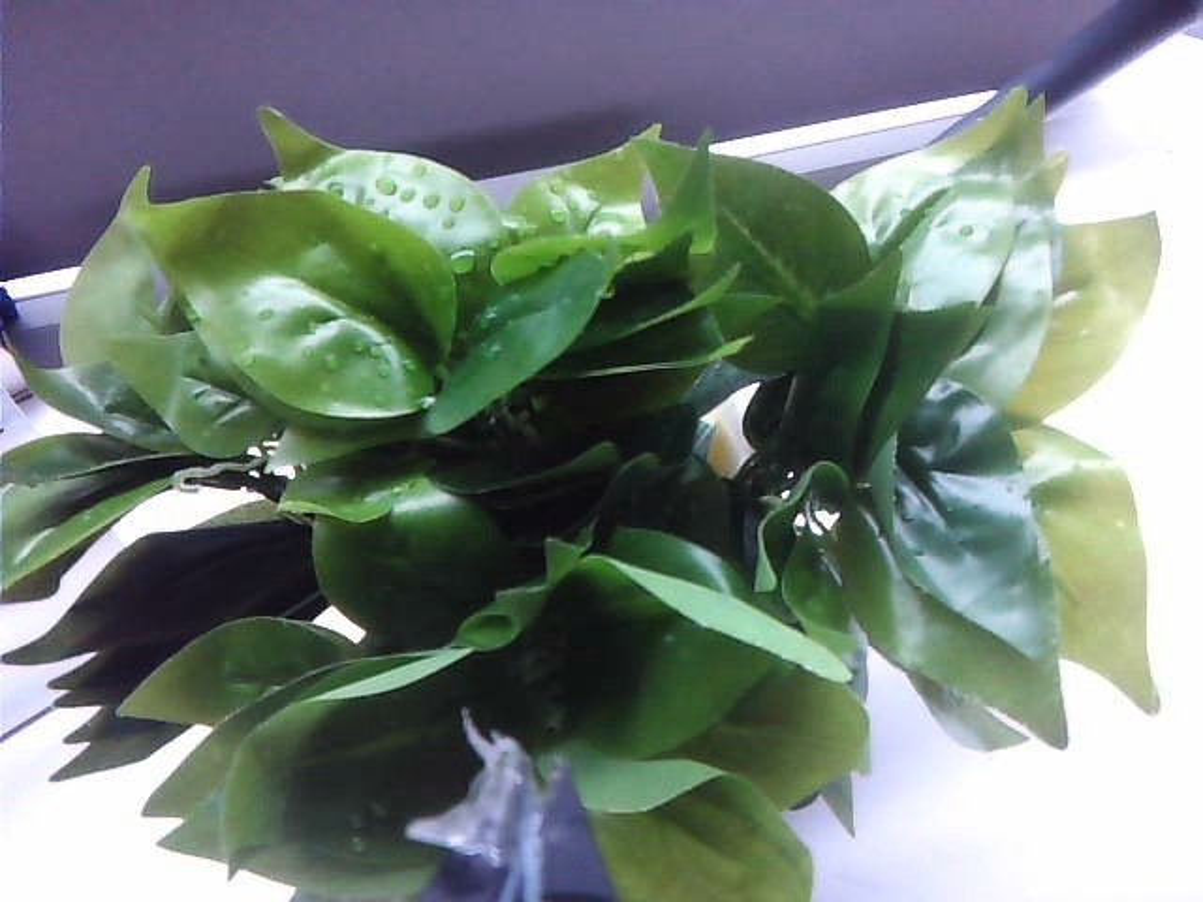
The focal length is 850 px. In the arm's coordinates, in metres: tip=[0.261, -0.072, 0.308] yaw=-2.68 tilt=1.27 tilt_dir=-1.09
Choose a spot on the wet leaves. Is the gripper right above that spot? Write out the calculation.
Wet leaves: at (566, 472)
Spot straight below the gripper: below the picture
Error right in the picture ≈ -0.005 m
Error up in the picture ≈ 0.086 m
Picture right, in the arm's axes = (cos(yaw), sin(yaw)) = (cos(-2.68), sin(-2.68)) = (-0.895, -0.445)
Picture up, in the arm's axes = (-sin(yaw), cos(yaw)) = (0.445, -0.895)
Move = error right · picture right + error up · picture up = -0.005 · (-0.895, -0.445) + 0.086 · (0.445, -0.895) = (0.043, -0.075) m
Target = tip + move = (0.261, -0.072) + (0.043, -0.075) = (0.304, -0.147) m
Distance to move = √(0.043² + (-0.075)²) = 0.086 m
Lined up (within 0.02 m)? 0.086 ≥ 0.02, so no
